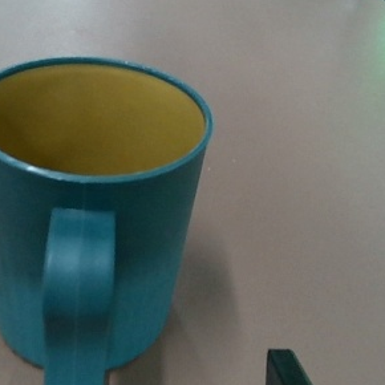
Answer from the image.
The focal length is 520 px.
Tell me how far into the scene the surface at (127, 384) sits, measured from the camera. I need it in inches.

7.6 inches

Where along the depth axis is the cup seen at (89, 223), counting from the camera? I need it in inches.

5.5 inches

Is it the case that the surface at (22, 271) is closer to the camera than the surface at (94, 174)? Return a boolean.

true

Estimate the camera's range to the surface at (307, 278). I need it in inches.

10.1 inches

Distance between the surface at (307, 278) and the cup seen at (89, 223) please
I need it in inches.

5.8 inches

